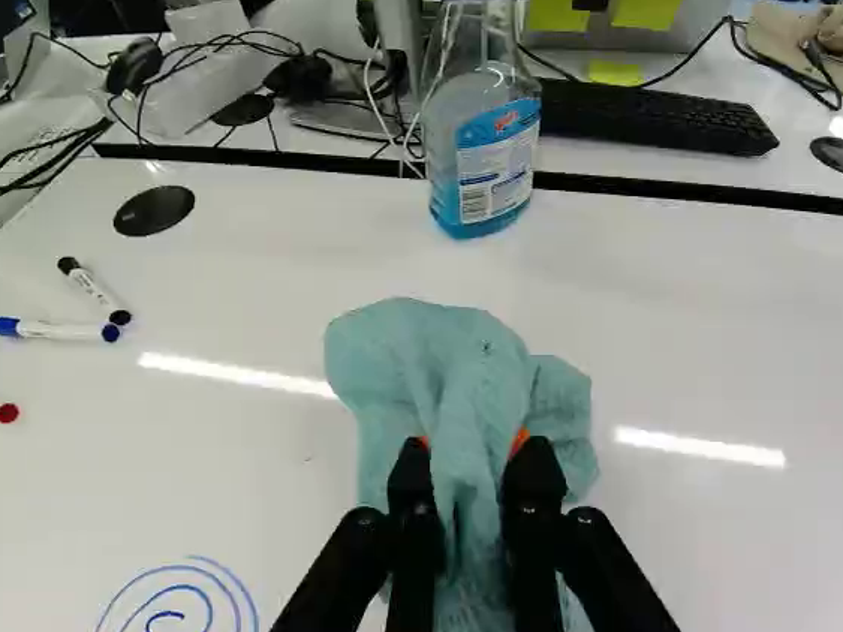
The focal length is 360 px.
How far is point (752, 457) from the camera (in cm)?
26.0
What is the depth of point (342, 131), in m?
0.463
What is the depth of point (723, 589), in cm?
21.8
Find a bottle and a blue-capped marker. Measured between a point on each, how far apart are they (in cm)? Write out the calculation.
Bottle: at (479, 113), depth ≈ 28.3 cm
Blue-capped marker: at (87, 333), depth ≈ 30.5 cm
Offset across the image ≈ 38.3 cm
Depth offset = 30.5 - 28.3 = 2.2 cm
Total distance = √(offset across the image² + depth offset²) = √(38.3² + 2.2²) = 38.4 cm
